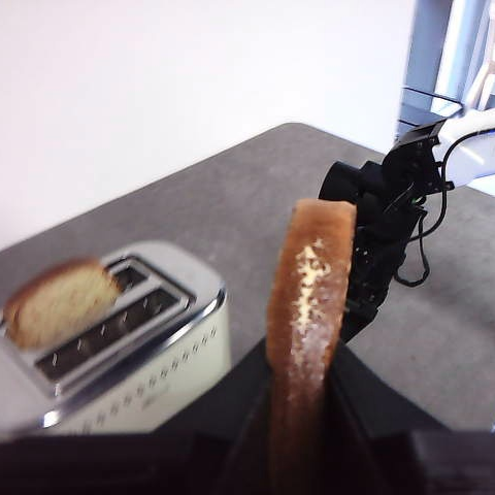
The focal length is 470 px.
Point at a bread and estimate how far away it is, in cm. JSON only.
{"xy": [72, 294], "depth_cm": 46.1}
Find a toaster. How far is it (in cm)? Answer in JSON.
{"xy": [128, 371], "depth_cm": 41.8}
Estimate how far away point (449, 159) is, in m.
0.54
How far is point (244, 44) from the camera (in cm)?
102.8
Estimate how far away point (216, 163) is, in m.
1.08
